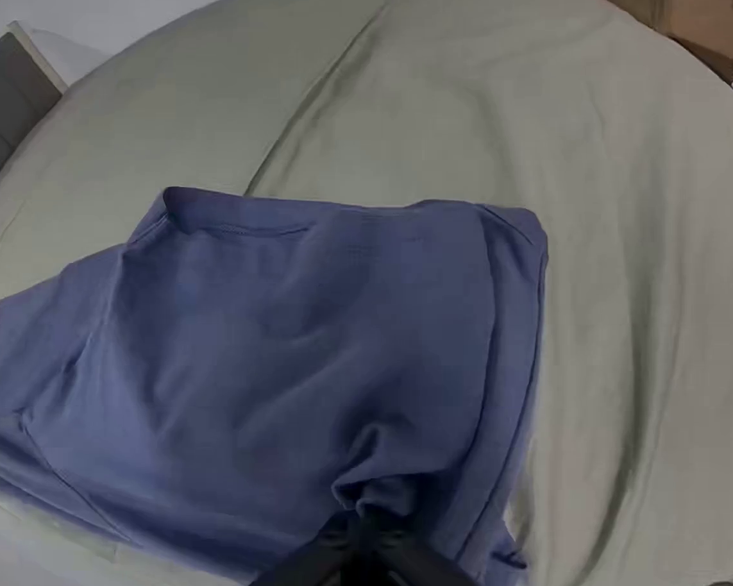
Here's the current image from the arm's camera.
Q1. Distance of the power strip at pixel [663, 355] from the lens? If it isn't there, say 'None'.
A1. None

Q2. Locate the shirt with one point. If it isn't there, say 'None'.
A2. [243, 371]

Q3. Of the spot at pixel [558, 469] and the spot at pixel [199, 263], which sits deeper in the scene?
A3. the spot at pixel [199, 263]

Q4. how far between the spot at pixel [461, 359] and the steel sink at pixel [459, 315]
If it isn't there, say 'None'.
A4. None

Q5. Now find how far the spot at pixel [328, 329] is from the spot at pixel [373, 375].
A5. 0.028 m

